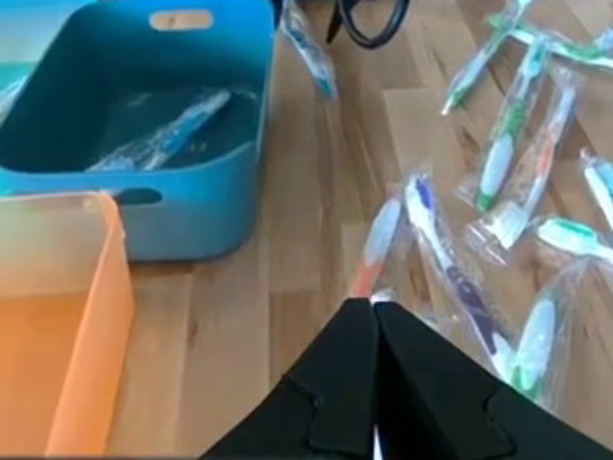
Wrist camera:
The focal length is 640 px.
> As seen in the photo, which lies farther from the camera: pixel (451, 138) or pixel (65, 6)?
pixel (65, 6)
> Pixel (65, 6) is how far from pixel (124, 57)? Report lengths in inches. Number only.
4.1
> distance camera pixel (518, 61)
Report lengths in inches. Number only.
19.7
> How far away does pixel (124, 57) sit from the point where this was shot? Report lengths in inches. Number only.
19.0
> camera to pixel (574, 96) distance pls
Report lengths in inches. Number only.
18.1
> How far does the camera sit from pixel (322, 184)? Report lengths in inches. Number only.
16.5
